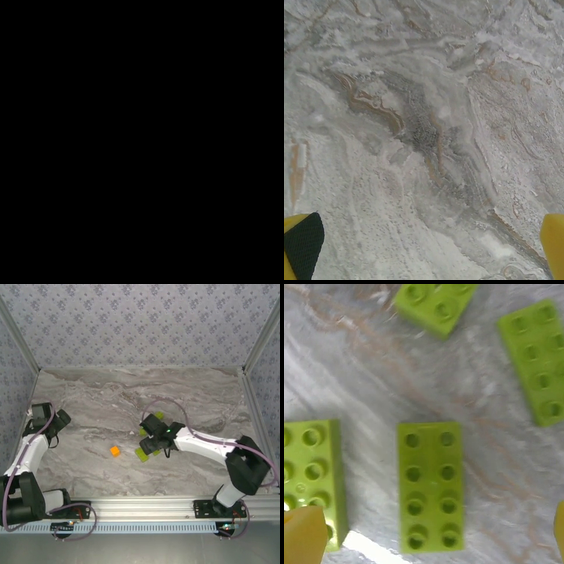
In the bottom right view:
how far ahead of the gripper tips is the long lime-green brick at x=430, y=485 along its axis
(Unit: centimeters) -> 4.2 cm
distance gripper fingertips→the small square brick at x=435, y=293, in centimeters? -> 10.2 cm
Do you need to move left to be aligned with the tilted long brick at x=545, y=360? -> Nope
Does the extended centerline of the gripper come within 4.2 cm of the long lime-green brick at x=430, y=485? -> Yep
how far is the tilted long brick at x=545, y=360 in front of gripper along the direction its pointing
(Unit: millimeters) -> 80 mm
